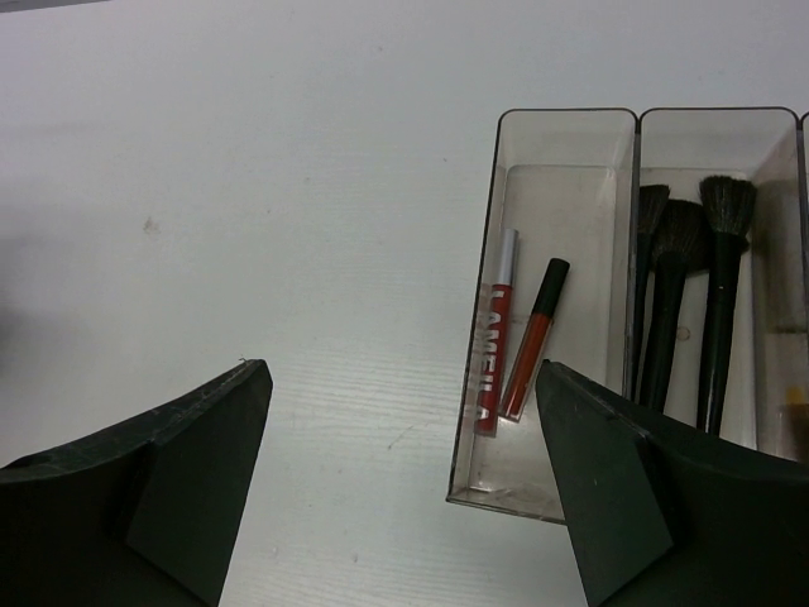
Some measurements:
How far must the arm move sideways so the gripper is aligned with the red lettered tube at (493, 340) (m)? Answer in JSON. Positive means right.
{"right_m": 0.057}
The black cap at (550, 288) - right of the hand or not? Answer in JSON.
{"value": true}
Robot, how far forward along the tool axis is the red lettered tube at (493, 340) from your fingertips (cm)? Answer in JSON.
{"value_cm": 10.1}
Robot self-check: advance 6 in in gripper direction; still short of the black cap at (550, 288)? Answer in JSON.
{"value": false}
